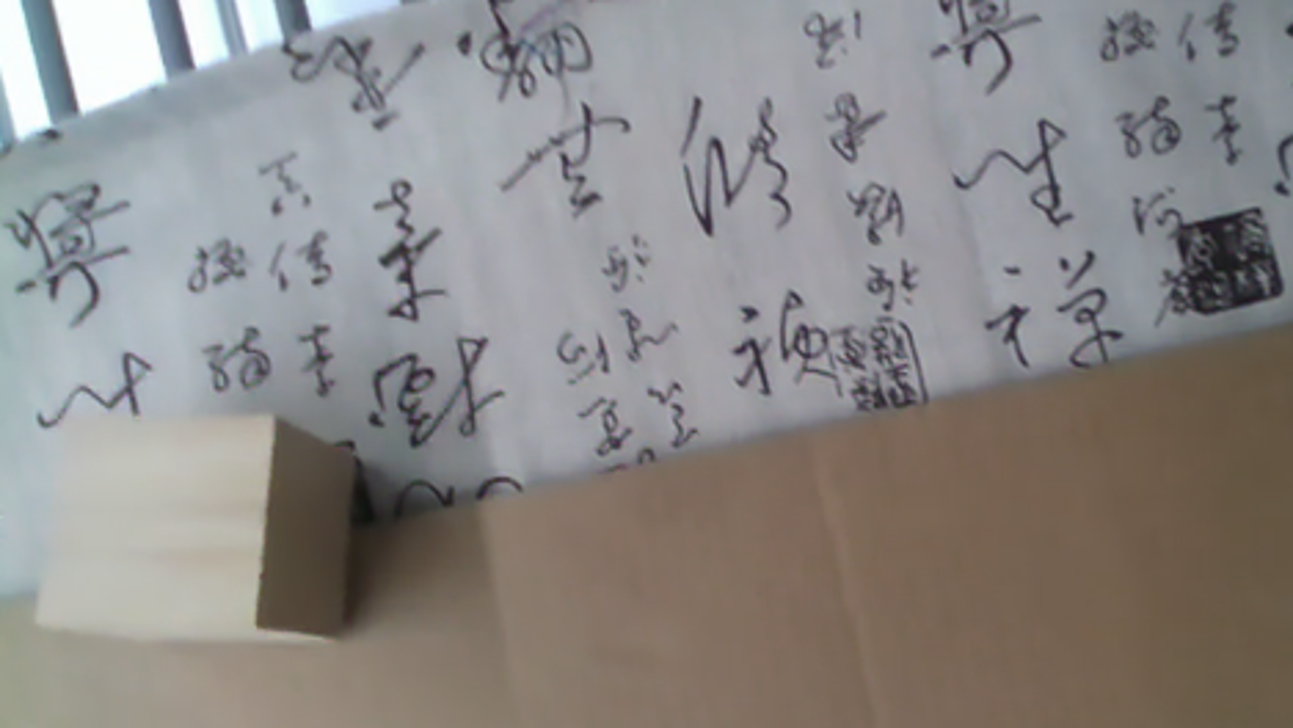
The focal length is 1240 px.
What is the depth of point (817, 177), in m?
0.411
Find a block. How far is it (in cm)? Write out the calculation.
Position in the image: (197, 550)
Endpoints: (192, 637), (199, 419)
Span in pixels = √((199 - 192)² + (637 - 419)²) = 218 px
Physical span ≈ 5.9 cm
Distance from the camera = focal length · physical span / span in pixels = 1240 · 5.9 / 218 = 33.6 cm
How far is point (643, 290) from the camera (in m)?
0.410
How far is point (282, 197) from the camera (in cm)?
40.8
